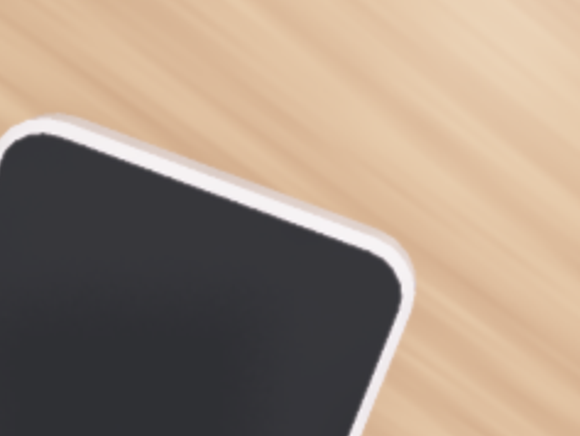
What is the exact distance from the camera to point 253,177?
6.69 inches

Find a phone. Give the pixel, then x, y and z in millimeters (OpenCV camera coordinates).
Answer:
(155, 402), at (-24, 34, 177)

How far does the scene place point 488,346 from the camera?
17.1 centimetres

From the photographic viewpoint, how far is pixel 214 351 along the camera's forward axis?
0.172 meters

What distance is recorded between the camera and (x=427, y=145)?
0.534ft

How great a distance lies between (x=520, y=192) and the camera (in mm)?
162

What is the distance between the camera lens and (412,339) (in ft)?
0.569

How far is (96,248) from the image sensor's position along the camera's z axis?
0.170 m

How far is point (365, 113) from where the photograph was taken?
6.43 inches
